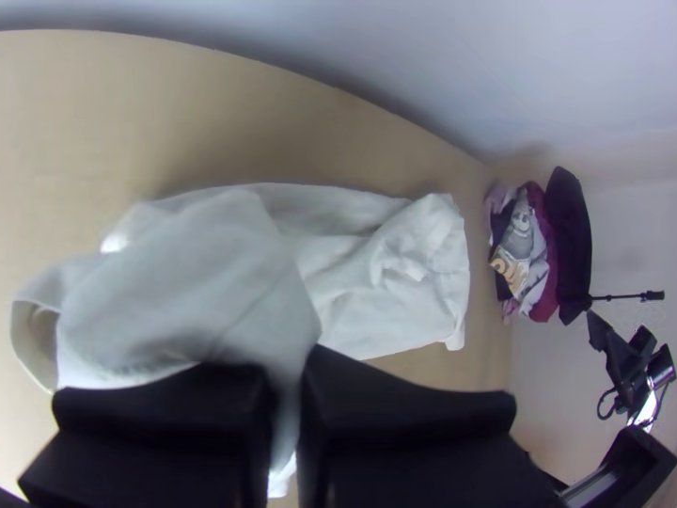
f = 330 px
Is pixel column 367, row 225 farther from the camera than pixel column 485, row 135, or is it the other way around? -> Pixel column 485, row 135, I'd say.
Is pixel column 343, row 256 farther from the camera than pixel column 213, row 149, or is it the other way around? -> Pixel column 343, row 256, I'd say.
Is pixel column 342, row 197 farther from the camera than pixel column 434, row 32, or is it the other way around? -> Pixel column 434, row 32, I'd say.
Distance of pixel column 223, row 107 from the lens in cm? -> I'd say 26 cm.
